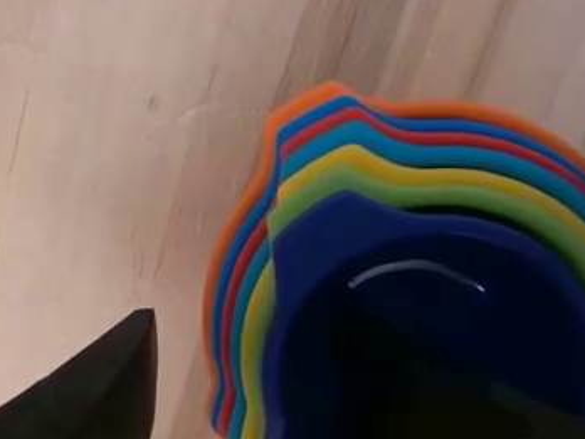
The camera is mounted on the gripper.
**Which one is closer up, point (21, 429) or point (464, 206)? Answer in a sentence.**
In the depth comparison of point (21, 429) and point (464, 206), the closer one is point (21, 429).

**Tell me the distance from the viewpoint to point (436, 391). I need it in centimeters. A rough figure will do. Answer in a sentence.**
From the viewpoint of this photo, point (436, 391) is 8 cm away.

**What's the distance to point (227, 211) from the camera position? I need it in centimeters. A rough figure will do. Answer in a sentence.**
The range from the camera to point (227, 211) is 15 cm.

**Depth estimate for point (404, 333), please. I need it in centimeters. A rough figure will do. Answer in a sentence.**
The range from the camera to point (404, 333) is 10 cm.

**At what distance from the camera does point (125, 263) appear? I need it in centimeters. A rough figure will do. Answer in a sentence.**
Point (125, 263) has a depth from the camera of 15 cm.

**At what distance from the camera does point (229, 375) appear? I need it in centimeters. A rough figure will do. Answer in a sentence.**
The estimated depth of point (229, 375) from the camera is 9 cm.

